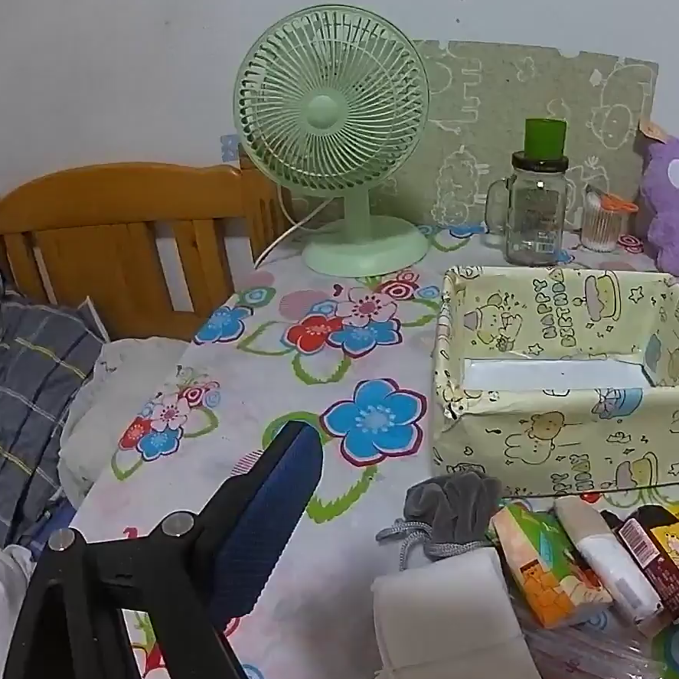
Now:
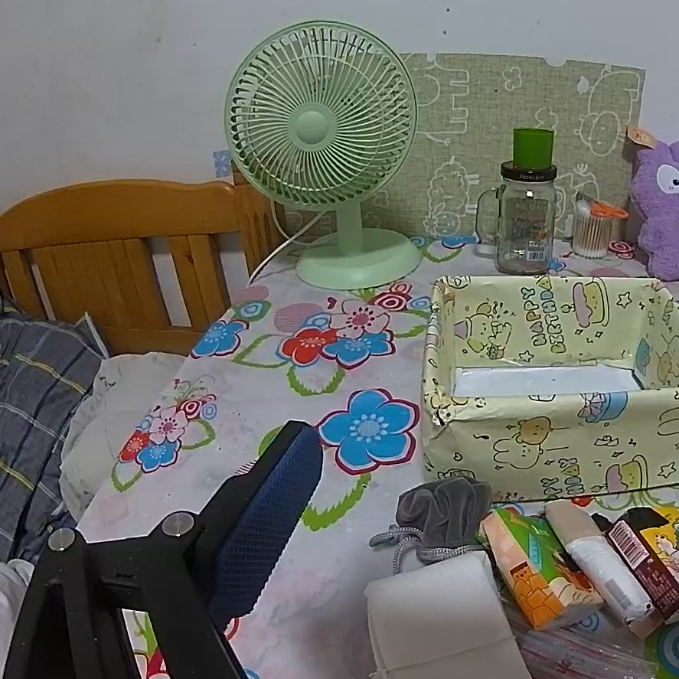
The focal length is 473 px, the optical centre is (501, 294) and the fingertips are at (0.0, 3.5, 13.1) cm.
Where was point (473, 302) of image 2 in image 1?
[484, 293]
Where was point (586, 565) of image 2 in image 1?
[596, 564]
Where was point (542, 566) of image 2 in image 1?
[553, 564]
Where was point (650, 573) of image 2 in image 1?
[660, 572]
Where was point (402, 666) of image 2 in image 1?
[409, 664]
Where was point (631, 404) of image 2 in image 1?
[645, 401]
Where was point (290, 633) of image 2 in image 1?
[295, 628]
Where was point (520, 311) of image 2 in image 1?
[531, 303]
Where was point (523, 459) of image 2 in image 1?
[535, 455]
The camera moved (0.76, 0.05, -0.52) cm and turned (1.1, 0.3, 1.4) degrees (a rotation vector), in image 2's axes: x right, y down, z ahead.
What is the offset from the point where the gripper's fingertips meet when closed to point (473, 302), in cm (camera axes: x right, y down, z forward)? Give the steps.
In image 1: (484, 293)
Lens distortion: small
Without the rotation = (484, 293) rotated by (-1.1, -0.3, -1.4) degrees = (482, 303)
Shift in x = 482 - 473 = 9 px, too small to triangulate
Depth ≈ 38.4 cm
Right of the camera = (x - centre x) · depth / focal length = (473 - 501) · 38.4 / 473 = -2.3 cm
Down from the camera = (y - centre y) · depth / focal length = (302 - 294) · 38.4 / 473 = 0.6 cm
Offset = (right, down, depth) - fingertips = (-2.3, 0.6, 38.4) - (0.0, 3.5, 13.1) = (-2.3, -2.9, 25.3) cm
Between the fingers? no
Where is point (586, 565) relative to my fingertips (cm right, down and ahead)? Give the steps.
In image 1: (596, 564)
Lens distortion: too large to triangulate
Depth ≈ 22.7 cm
Right of the camera ≈ 4.7 cm
Down from the camera ≈ 15.0 cm
Offset = (right, down, depth) - fingertips = (4.7, 15.0, 22.7) - (0.0, 3.5, 13.1) = (4.7, 11.5, 9.6) cm
Between the fingers? no
